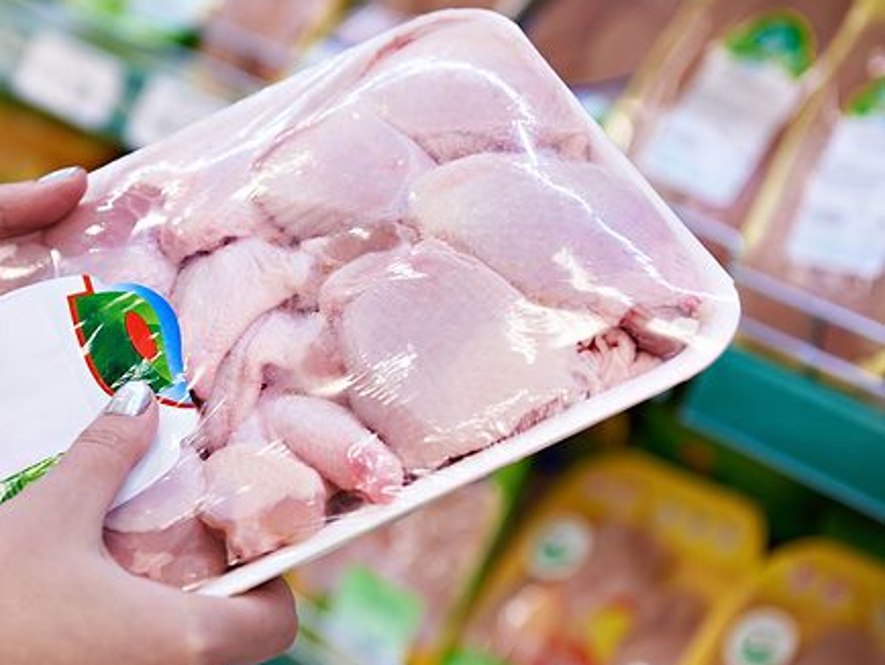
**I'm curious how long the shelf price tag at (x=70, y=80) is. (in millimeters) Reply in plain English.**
That's around 55mm.

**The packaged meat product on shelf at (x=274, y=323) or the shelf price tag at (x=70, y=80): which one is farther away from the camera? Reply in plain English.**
The shelf price tag is further.

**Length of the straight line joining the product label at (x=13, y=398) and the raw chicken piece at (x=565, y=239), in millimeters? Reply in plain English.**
Approximately 188mm.

